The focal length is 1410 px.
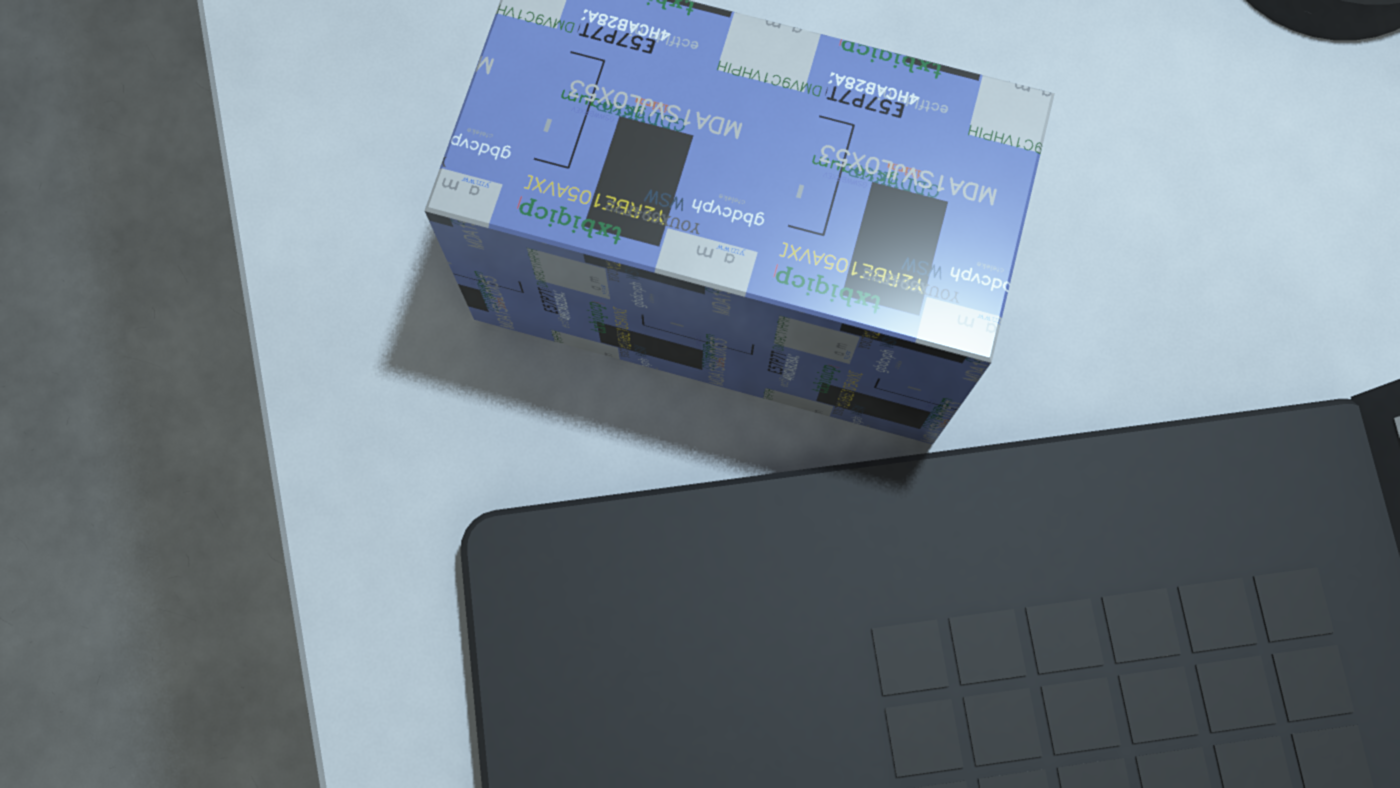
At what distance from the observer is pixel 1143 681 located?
0.337 metres

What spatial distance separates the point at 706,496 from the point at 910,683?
0.067 meters

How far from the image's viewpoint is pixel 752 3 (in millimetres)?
401

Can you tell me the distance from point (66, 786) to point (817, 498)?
842 millimetres

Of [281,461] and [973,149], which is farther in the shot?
[281,461]

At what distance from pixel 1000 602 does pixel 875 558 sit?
32 mm

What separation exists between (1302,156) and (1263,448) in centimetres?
9.0

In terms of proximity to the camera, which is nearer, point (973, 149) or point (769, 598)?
point (973, 149)

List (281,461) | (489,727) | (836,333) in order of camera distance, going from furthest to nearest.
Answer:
1. (281,461)
2. (489,727)
3. (836,333)

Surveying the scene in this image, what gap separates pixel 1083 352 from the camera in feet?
1.225

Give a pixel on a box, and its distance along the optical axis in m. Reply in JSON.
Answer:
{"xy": [741, 204], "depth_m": 0.303}

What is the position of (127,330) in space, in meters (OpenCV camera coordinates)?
(-0.443, -0.049, 1.088)

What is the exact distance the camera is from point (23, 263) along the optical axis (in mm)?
1102

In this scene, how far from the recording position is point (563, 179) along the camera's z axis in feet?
0.999

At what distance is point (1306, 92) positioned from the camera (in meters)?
0.394

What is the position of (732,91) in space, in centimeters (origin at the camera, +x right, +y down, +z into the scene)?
(0.7, -6.7, 31.0)

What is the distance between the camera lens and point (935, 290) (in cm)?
29.8

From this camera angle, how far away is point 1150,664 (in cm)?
34.0
